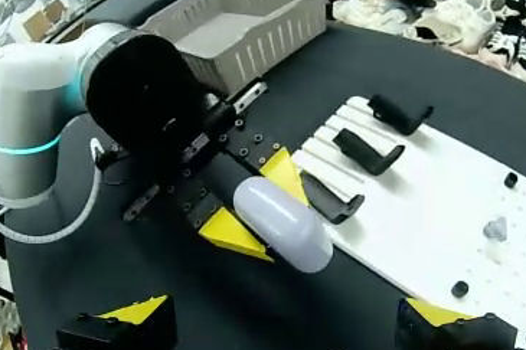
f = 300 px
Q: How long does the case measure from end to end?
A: The real-world length of the case comes to approximately 5.5 centimeters.
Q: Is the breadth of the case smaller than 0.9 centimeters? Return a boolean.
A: false
